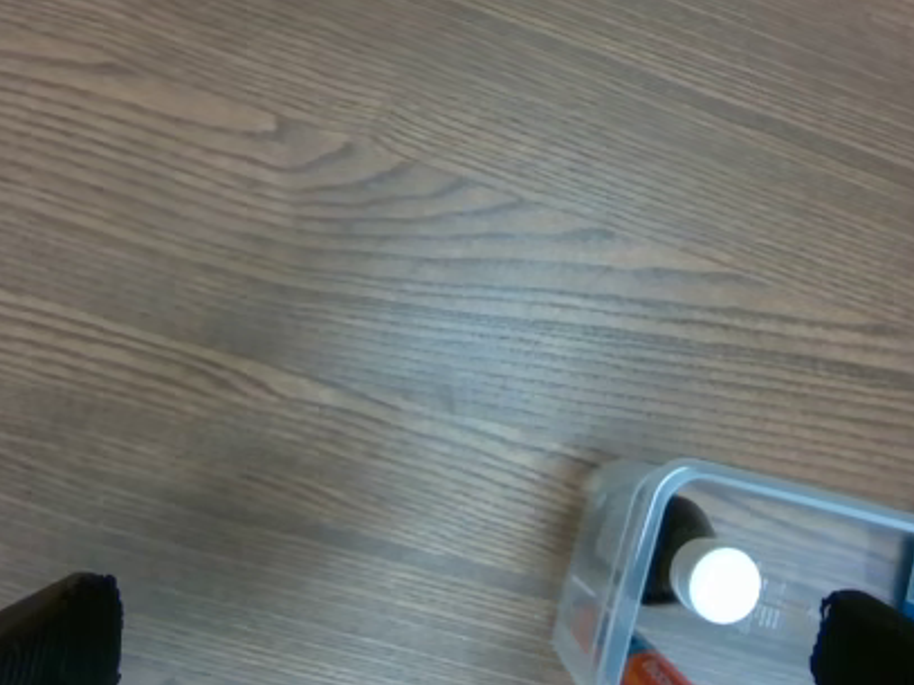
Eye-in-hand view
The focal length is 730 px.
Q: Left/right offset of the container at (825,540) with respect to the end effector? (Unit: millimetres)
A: Close to 207 millimetres to the right.
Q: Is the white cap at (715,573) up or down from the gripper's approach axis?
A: The gripper should go down.
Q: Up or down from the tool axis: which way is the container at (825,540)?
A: Go down.
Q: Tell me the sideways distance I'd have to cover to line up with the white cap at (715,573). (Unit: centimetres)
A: It's 9.7 centimetres to the right.
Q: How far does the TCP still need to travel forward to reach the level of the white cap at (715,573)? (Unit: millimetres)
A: The white cap at (715,573): 146 millimetres.
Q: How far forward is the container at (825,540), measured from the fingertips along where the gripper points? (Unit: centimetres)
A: 26.0 centimetres in the pointing direction.
